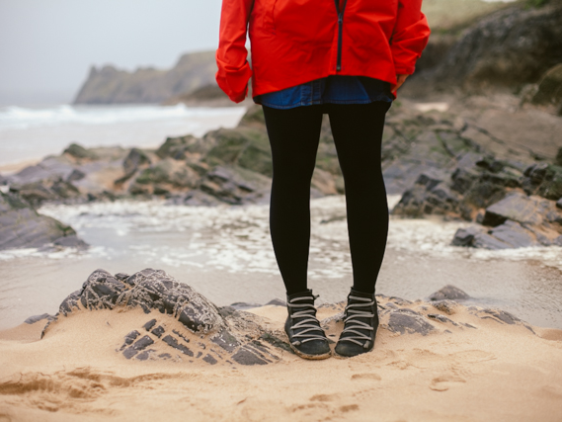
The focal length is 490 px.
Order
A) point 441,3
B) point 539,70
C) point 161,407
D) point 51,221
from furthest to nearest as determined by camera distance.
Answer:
point 441,3
point 539,70
point 51,221
point 161,407

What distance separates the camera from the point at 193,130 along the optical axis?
16.1 metres

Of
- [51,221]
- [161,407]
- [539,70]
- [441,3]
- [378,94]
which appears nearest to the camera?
[161,407]

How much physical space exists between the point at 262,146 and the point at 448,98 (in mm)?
19050

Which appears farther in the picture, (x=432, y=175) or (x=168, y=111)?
(x=168, y=111)

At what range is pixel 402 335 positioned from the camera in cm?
177

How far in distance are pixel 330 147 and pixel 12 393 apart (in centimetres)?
657

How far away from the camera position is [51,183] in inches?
269

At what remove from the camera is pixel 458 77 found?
25.5 meters

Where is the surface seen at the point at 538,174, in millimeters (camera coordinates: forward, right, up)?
(4259, 2237, 317)

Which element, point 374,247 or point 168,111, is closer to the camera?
point 374,247

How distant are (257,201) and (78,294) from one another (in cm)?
414

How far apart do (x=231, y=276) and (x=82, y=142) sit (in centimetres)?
1241

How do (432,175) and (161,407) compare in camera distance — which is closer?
(161,407)

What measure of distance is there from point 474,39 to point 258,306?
2762 cm

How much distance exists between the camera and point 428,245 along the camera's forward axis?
3.67m

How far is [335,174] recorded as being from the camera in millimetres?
7033

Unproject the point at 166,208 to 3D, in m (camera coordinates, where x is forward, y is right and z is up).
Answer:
(5.61, -1.31, 0.03)

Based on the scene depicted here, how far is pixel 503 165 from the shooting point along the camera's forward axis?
5.03 metres

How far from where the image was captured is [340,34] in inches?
63.3

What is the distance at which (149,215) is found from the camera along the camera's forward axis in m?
5.13

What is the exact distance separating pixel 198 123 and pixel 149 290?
1921cm

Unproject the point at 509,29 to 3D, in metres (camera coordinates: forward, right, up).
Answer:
(22.73, 10.56, 8.41)
